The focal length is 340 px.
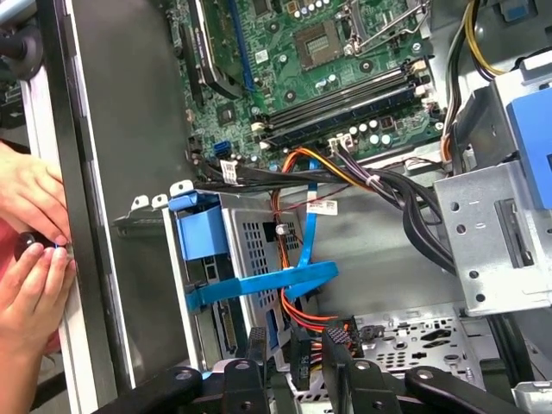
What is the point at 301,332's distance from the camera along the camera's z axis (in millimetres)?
175

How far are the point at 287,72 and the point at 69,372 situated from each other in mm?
493

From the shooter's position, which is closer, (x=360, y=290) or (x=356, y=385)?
(x=356, y=385)

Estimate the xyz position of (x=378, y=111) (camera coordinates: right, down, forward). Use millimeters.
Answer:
(90, -88, 297)

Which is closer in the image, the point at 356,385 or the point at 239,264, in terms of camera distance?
the point at 356,385

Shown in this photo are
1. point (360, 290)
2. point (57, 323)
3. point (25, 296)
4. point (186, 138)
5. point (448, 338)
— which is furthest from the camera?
point (57, 323)

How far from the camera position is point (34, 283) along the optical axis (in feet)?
1.367

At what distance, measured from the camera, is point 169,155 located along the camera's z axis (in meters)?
0.335

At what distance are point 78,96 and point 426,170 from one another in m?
0.281

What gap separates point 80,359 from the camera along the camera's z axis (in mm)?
467

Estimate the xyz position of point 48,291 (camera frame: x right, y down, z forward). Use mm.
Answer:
(-287, 101, 430)

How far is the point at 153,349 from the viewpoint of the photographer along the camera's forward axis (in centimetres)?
24.8

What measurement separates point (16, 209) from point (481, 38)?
0.553 meters

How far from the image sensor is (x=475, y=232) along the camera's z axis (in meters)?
0.146

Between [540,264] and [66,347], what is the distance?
553 mm

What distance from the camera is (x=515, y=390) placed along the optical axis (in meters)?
0.138

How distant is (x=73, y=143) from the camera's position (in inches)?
8.89

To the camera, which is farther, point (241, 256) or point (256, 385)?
point (241, 256)

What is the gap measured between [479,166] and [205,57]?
230 millimetres

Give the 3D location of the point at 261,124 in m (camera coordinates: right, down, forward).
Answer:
(-0.012, -0.084, 0.330)

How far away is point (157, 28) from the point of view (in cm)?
37.3

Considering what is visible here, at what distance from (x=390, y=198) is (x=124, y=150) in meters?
0.206

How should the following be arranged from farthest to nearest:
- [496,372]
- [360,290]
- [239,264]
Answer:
[360,290] → [239,264] → [496,372]
